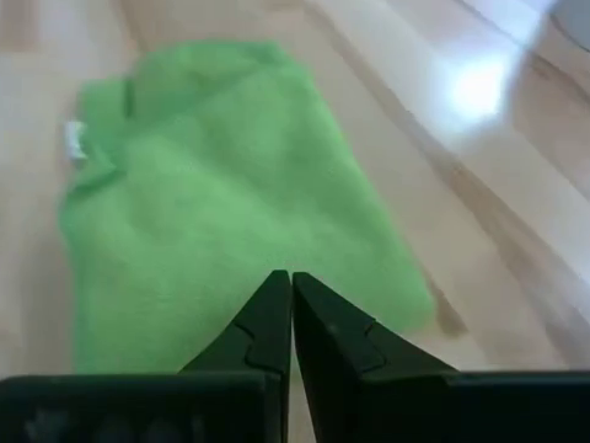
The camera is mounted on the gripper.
What's the 3D distance the surface at (178, 95) to the surface at (298, 177)? Reply in plain English.
My estimate is 76 mm.
Is the surface at (36, 363) less than 57 mm from the camera? (Y/N)
N
How big is the depth gap between the surface at (296, 39) and the surface at (178, 95)? Reply in plain English.
50 mm.
Say the depth of the surface at (228, 337). Reply in plain English.
Somewhere near 68 mm.
